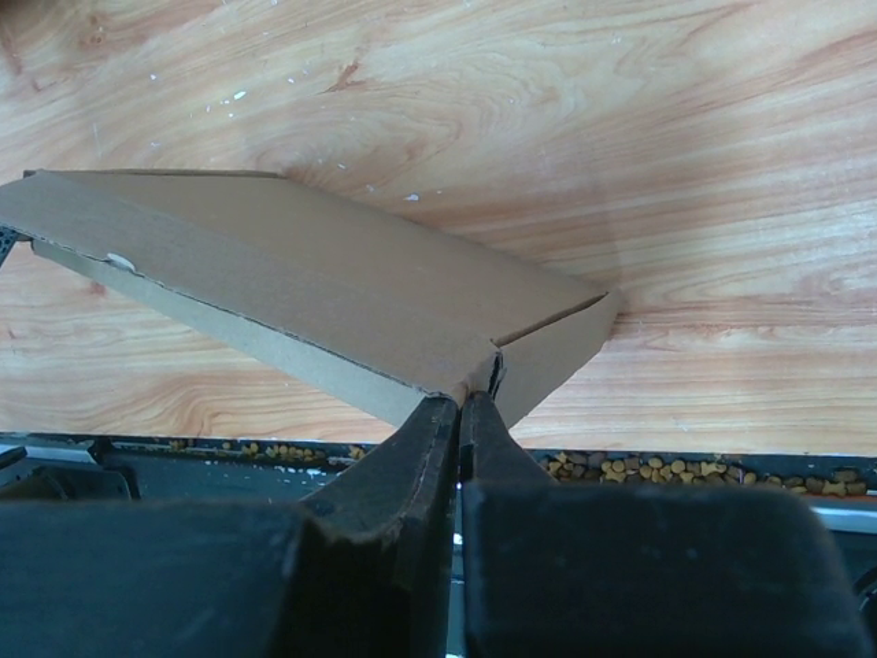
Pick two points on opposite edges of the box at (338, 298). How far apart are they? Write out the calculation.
True span ≈ 21.3 cm
Endpoints: (9, 183), (565, 379)
Span in pixels = √((565 − 9)² + (379 − 183)²) = 590 px
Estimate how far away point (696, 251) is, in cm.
25.4
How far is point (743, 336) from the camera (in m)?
0.254
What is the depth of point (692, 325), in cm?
26.2
